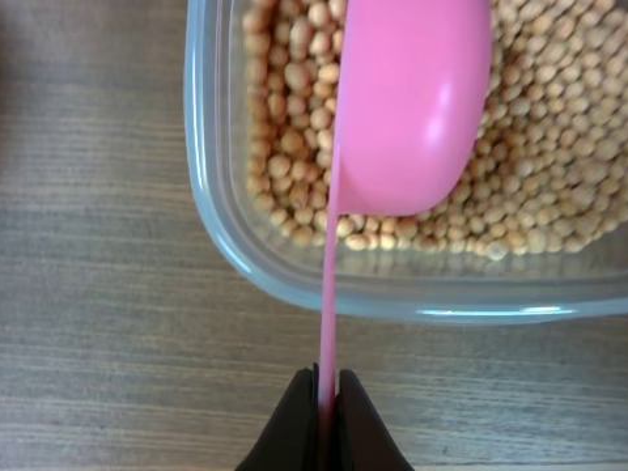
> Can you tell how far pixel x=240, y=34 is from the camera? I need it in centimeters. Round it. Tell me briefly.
Depth: 11cm.
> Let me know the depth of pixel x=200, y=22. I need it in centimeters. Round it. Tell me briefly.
I'd say 10cm.
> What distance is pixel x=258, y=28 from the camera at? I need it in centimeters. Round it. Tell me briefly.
Roughly 13cm from the viewpoint.
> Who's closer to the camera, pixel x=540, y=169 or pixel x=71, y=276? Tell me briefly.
It's pixel x=540, y=169.
